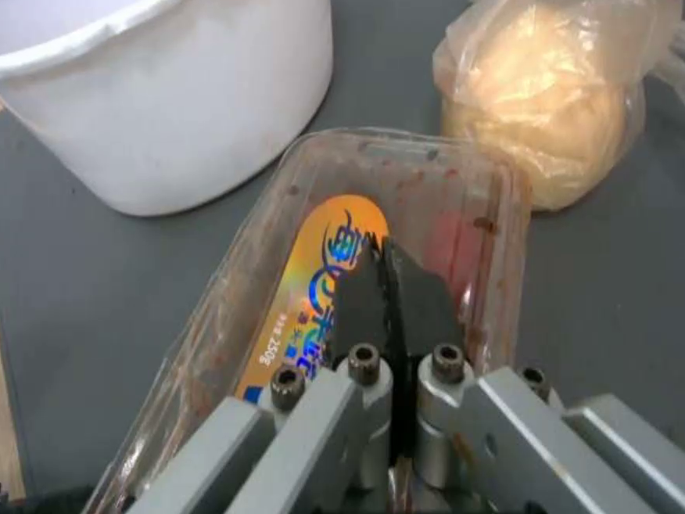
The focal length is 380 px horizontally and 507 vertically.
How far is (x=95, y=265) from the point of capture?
219 millimetres

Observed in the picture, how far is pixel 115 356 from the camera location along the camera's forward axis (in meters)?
0.185

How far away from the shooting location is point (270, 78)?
22.2 centimetres

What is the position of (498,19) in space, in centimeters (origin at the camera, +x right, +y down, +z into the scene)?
(6.3, -7.2, 15.3)

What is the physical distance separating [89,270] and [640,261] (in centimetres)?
26.8

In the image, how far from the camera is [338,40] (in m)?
0.295

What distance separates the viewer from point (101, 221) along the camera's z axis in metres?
0.236

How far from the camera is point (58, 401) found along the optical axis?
18.2cm

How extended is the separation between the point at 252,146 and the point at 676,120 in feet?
0.694

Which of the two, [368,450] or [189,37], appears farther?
[189,37]

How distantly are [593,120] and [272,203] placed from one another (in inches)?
5.71

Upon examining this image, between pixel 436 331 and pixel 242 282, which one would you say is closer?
pixel 436 331

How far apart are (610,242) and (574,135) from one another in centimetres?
3.5

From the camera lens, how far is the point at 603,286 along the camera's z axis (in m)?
0.140

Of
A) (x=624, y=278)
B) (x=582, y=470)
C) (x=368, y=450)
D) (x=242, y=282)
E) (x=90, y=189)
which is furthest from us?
(x=90, y=189)

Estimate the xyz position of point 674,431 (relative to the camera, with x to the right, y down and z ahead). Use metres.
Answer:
(0.105, 0.042, 0.117)

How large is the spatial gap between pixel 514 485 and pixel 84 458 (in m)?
0.176

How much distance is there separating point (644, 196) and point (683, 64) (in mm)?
62

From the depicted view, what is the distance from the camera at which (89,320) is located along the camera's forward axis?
0.657ft

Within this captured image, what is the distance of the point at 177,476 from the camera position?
64 mm

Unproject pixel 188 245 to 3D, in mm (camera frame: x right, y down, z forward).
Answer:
(-84, -5, 208)

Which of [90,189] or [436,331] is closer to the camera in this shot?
[436,331]

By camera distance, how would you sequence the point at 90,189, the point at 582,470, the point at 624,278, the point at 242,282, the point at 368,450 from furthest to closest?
the point at 90,189
the point at 242,282
the point at 624,278
the point at 368,450
the point at 582,470
